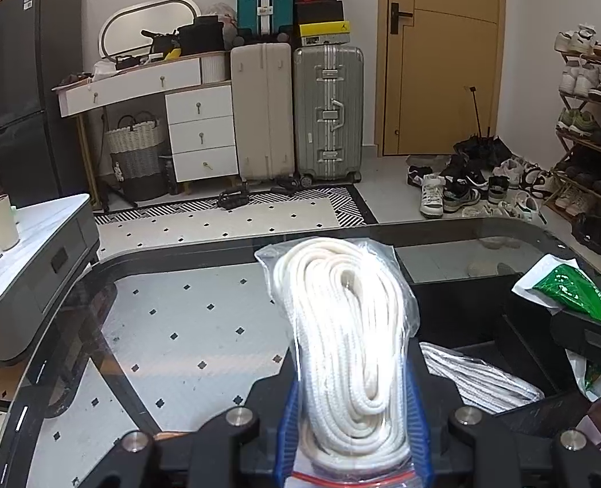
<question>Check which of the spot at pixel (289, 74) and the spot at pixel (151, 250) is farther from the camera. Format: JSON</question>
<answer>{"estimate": "spot at pixel (289, 74)"}</answer>
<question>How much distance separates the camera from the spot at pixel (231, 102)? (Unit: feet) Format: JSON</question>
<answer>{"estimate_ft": 5.3}</answer>
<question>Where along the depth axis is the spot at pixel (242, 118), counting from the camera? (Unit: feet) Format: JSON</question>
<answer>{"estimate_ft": 5.4}</answer>
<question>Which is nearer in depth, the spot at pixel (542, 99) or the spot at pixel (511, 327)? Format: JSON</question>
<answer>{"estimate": "spot at pixel (511, 327)"}</answer>
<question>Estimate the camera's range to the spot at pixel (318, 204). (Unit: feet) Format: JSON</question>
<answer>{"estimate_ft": 5.3}</answer>
